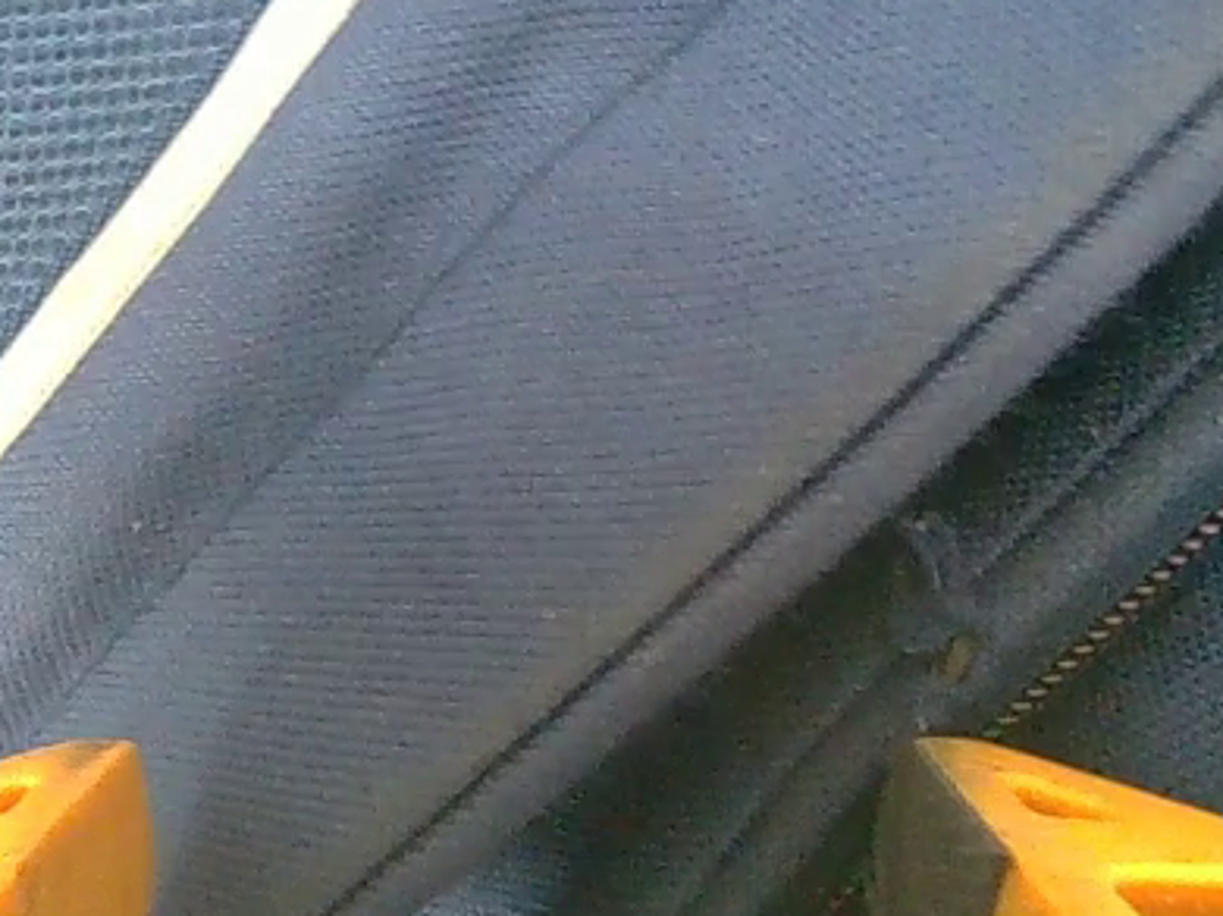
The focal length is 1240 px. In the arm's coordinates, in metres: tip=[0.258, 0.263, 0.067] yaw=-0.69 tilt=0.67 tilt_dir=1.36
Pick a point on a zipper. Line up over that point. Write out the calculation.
Zipper: pixel (1212, 534)
Where the gripper would land: (519, 798)
Offset right in the picture ≈ 0.051 m
Offset up in the picture ≈ 0.020 m
Picture right, in the arm's axes = (cos(yaw), sin(yaw)) = (cos(-0.69), sin(-0.69)) = (0.771, -0.637)
Picture up, in the arm's axes = (-sin(yaw), cos(yaw)) = (0.637, 0.771)
Move = offset right · picture right + offset up · picture up = 0.051 · (0.771, -0.637) + 0.020 · (0.637, 0.771) = (0.052, -0.017) m
Target = tip + move = (0.258, 0.263) + (0.052, -0.017) = (0.310, 0.246) m
Distance to move = √(0.052² + (-0.017)²) = 0.055 m
Lined up already (within 0.02 m)? 0.055 ≥ 0.02, so no
